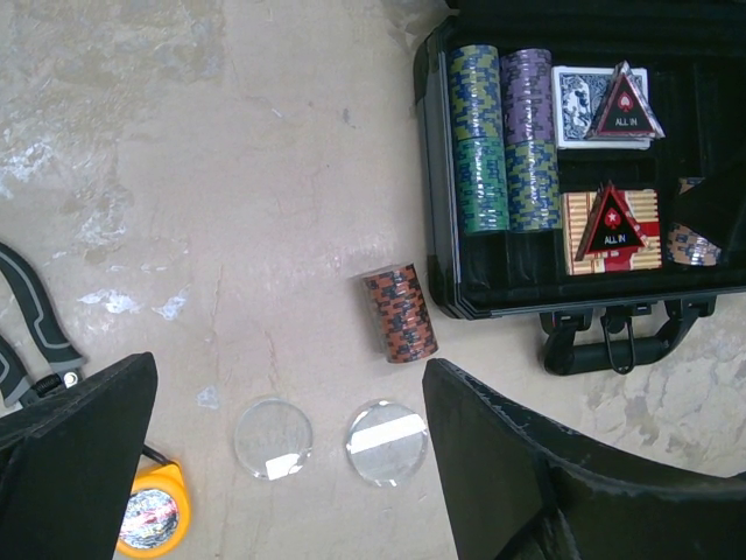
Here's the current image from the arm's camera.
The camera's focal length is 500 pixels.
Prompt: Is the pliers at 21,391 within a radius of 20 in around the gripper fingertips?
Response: Yes.

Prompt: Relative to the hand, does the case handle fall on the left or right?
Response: Right, no doubt.

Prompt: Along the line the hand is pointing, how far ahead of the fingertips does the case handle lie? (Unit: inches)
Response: About 5.9 in.

